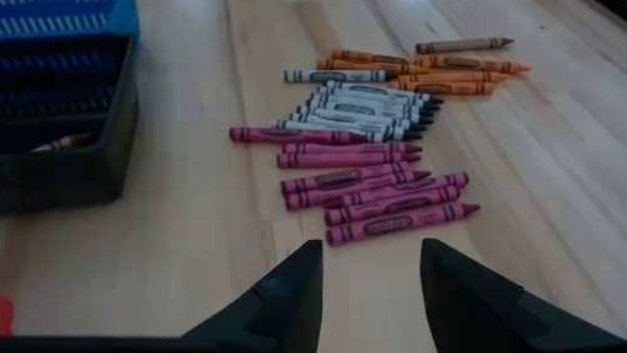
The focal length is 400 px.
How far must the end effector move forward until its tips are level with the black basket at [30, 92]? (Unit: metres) About 0.172 metres, forward only.
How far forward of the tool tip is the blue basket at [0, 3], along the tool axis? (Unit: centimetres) 25.6 centimetres along the approach axis.
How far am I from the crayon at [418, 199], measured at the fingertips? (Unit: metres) My estimate: 0.127 metres.
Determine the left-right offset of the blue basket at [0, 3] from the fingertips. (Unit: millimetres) Roughly 280 millimetres left for the blue basket at [0, 3].
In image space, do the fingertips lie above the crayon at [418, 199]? No.
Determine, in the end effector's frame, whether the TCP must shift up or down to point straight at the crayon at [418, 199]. In gripper coordinates, the vertical direction toward the crayon at [418, 199] is down.
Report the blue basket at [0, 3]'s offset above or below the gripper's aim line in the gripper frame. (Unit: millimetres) The up/down offset of the blue basket at [0, 3] from the tool axis, in gripper coordinates, is 83 millimetres up.
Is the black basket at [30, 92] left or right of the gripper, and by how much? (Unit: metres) Close to 0.213 metres left.
